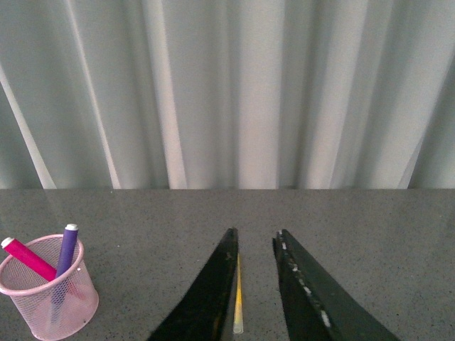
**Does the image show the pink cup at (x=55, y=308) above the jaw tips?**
no

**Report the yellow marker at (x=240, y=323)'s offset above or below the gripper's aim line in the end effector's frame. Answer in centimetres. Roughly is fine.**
down by 27 centimetres

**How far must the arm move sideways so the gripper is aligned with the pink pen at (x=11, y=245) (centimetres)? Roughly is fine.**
left by 25 centimetres

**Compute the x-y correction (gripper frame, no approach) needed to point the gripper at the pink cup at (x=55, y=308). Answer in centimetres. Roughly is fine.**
left by 20 centimetres, down by 22 centimetres

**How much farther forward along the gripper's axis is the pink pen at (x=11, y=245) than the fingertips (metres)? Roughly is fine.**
0.16 metres

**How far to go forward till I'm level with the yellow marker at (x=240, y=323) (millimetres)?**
135 millimetres

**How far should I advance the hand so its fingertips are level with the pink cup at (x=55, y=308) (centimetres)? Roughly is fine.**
12 centimetres

